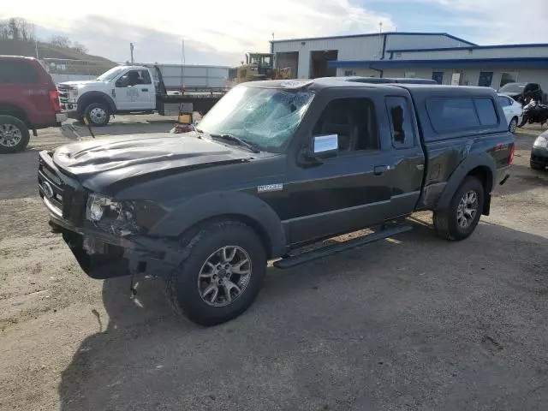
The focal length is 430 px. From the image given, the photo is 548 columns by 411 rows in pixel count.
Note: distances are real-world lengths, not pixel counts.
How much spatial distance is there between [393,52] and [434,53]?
472 cm

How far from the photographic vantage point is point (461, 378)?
292 cm

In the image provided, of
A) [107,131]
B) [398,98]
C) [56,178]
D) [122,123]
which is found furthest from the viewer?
[122,123]

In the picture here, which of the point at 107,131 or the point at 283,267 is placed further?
the point at 107,131

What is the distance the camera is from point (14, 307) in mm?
3562

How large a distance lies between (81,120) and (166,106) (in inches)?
128

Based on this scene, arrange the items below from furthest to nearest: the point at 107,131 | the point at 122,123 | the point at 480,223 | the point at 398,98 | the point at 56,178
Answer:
1. the point at 122,123
2. the point at 107,131
3. the point at 480,223
4. the point at 398,98
5. the point at 56,178

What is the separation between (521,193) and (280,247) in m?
6.76

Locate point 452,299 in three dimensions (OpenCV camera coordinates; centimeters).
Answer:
(169, 89, 405)

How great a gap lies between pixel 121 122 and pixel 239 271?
16174 mm

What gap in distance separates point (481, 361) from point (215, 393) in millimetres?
1933

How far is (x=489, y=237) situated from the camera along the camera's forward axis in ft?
19.1

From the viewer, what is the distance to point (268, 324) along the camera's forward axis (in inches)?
137

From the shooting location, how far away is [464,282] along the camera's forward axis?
441 cm

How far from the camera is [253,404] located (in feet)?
8.56

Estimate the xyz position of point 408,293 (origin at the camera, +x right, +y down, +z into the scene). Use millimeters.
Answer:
(1294, 848, 4125)

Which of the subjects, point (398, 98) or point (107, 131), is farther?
point (107, 131)

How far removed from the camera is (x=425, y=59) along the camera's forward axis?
32969mm

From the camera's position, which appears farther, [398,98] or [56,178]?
[398,98]

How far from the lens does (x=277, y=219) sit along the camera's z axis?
355 cm

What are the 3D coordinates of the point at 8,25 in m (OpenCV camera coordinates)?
(-46.30, -31.49, 74.62)

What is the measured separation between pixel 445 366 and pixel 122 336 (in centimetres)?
240

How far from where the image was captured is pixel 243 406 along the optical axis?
259 cm
